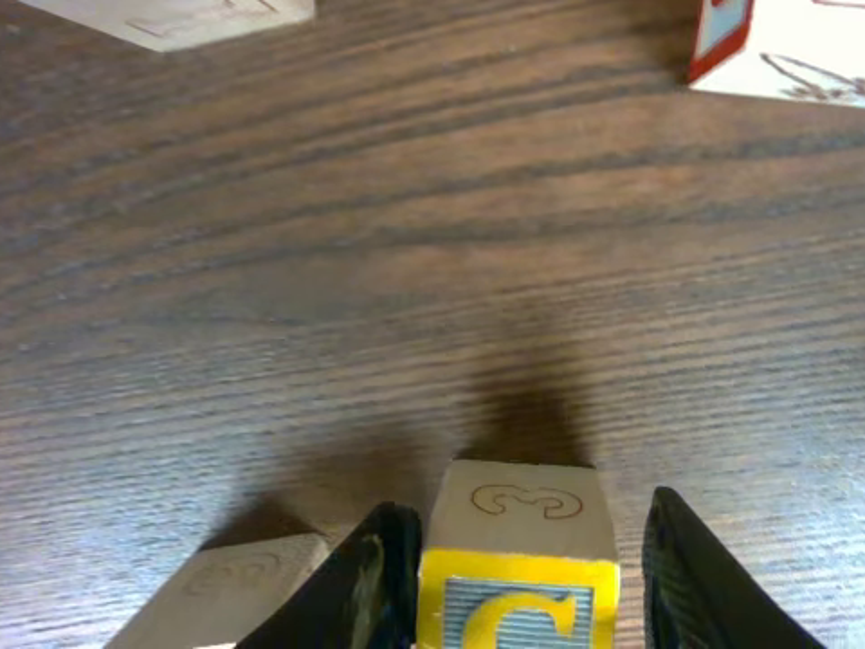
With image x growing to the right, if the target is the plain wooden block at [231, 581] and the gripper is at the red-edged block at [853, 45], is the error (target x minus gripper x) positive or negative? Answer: negative
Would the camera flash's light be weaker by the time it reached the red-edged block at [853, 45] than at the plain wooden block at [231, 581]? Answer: no
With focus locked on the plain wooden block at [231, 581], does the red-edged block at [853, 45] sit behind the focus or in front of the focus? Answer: in front of the focus
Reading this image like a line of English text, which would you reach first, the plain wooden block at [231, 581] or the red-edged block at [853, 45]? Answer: the plain wooden block
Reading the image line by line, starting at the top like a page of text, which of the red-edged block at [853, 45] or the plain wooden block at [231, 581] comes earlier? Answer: the red-edged block
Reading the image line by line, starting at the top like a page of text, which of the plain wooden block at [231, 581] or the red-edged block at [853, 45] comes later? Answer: the plain wooden block
